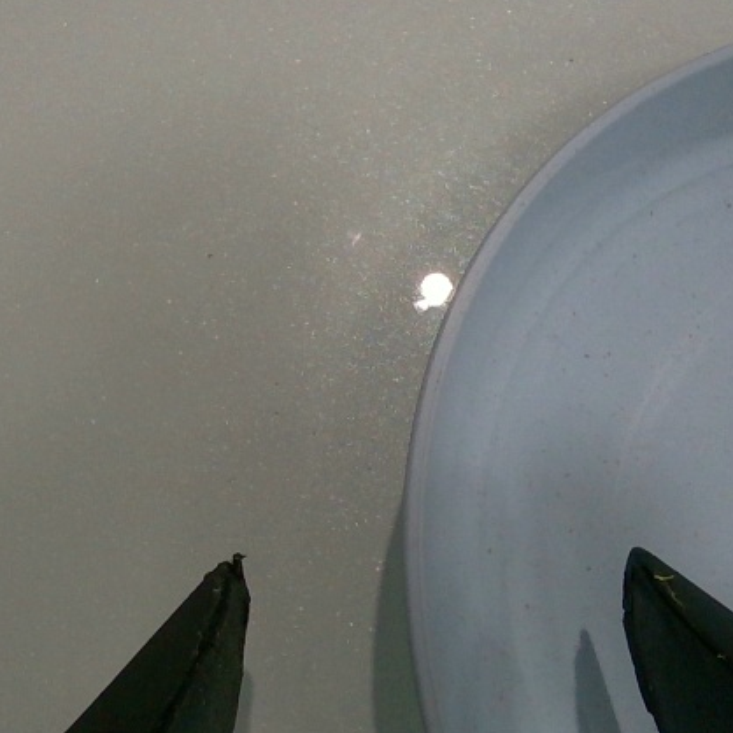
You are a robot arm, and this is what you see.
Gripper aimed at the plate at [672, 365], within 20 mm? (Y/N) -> N
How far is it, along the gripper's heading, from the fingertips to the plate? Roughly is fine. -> 42 mm
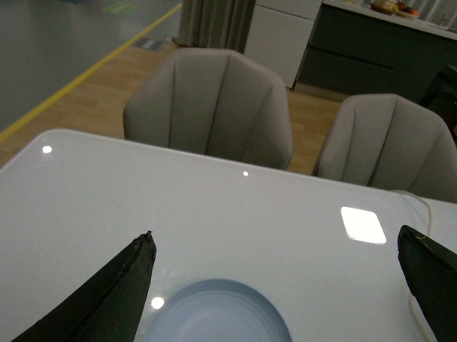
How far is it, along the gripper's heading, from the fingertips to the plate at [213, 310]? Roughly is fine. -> 194 mm
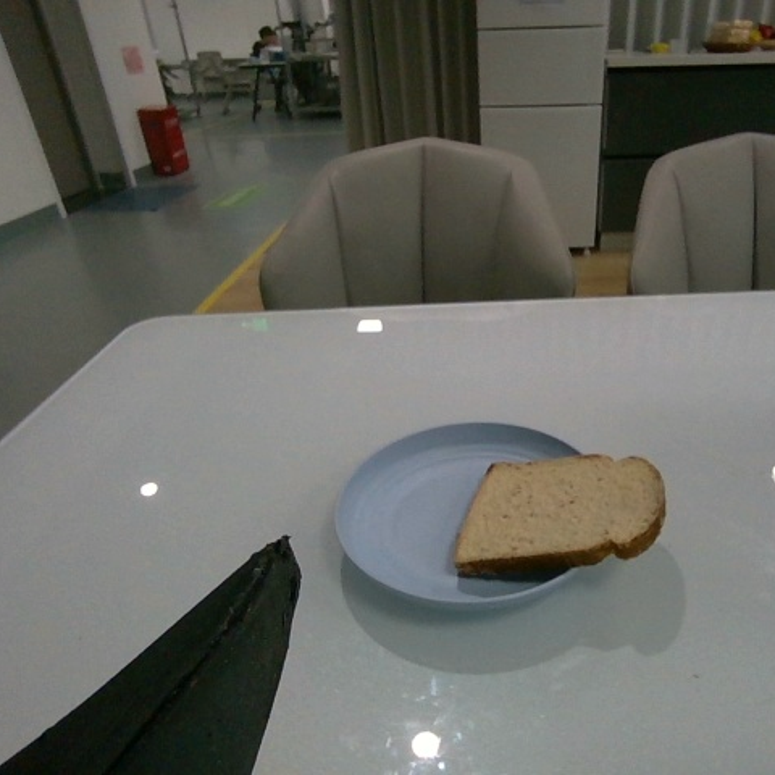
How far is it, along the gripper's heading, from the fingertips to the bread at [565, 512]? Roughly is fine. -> 257 mm
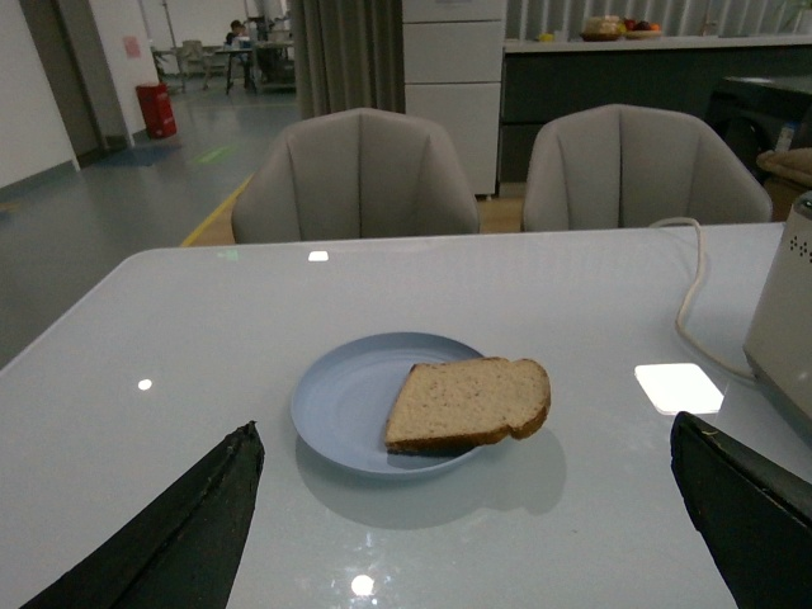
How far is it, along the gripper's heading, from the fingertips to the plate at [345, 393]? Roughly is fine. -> 318 mm
